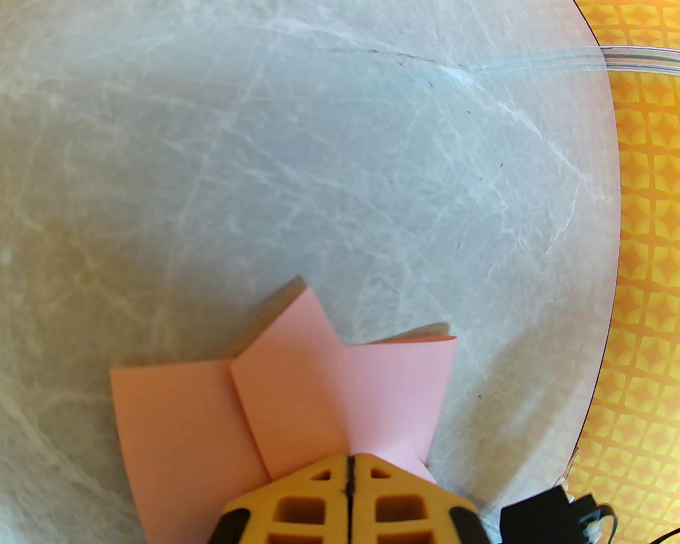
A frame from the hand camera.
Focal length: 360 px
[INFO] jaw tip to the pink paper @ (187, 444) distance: 4.1 cm.
